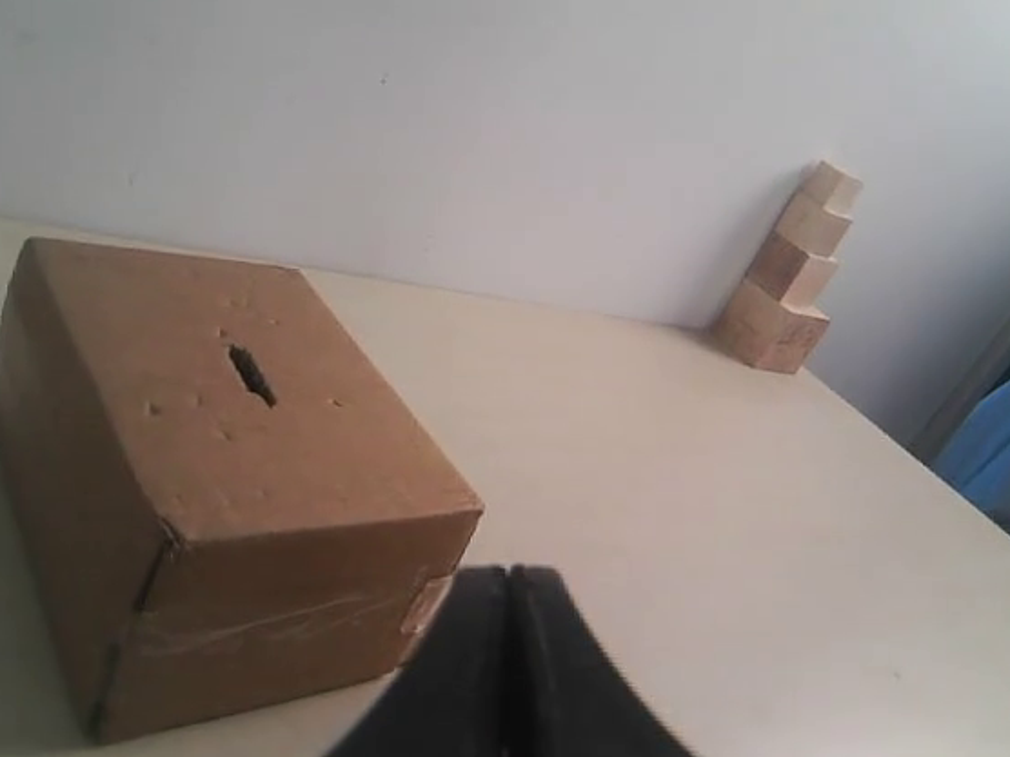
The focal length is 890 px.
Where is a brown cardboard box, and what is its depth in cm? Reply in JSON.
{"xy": [242, 516], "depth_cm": 29.8}
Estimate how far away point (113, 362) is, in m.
0.339
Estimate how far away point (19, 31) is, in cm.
54.3
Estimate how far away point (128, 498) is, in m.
0.295
